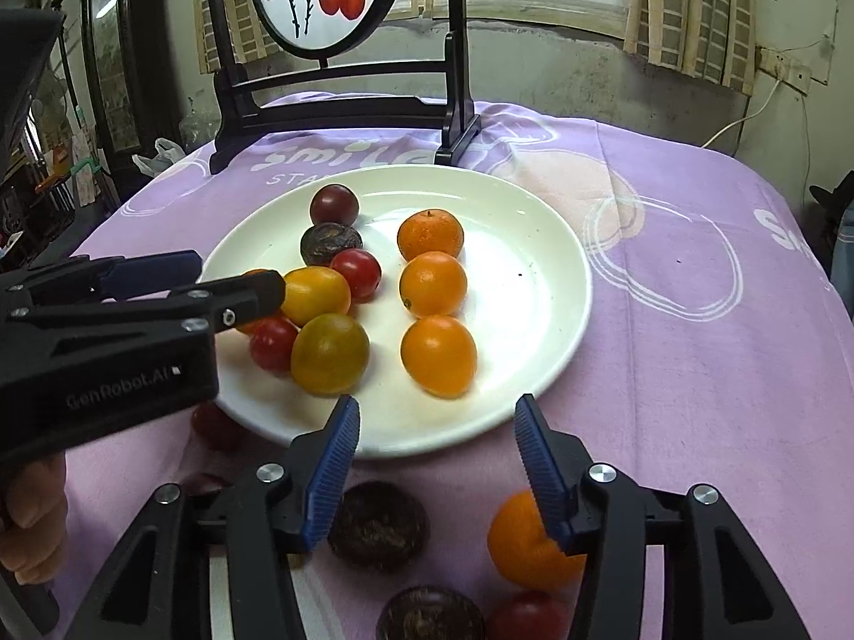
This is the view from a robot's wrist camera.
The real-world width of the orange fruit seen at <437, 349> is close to 40 mm.
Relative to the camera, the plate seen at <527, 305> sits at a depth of 223 mm.
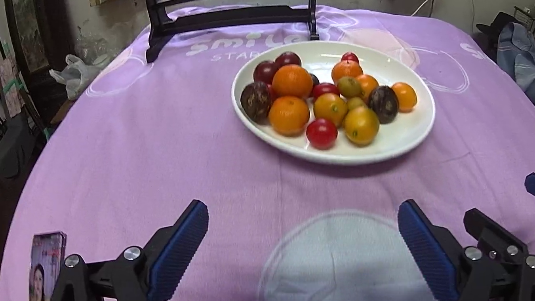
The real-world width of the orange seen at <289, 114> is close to 40 mm.
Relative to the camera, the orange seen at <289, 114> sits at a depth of 247 mm.
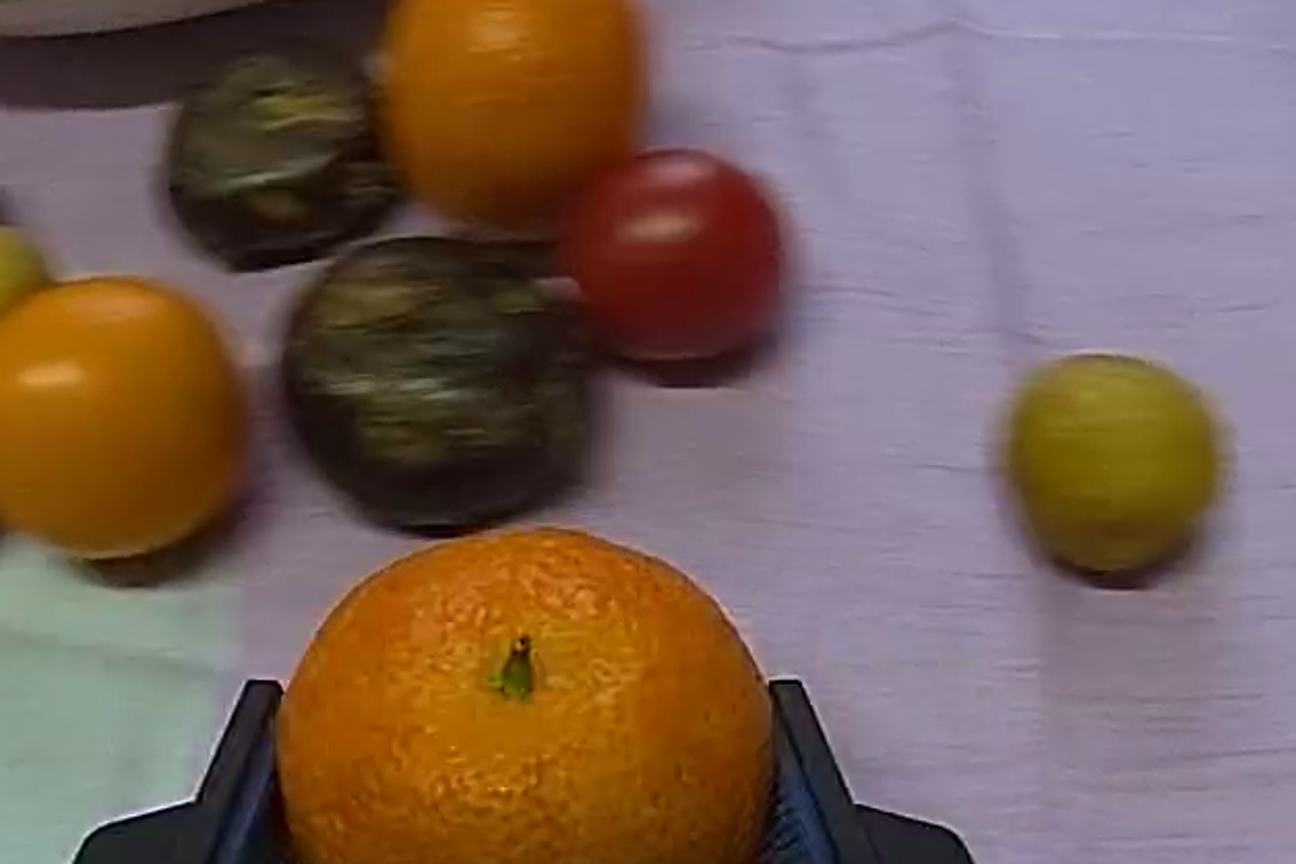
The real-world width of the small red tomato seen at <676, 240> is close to 30 mm.
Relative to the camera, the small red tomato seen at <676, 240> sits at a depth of 165 mm.
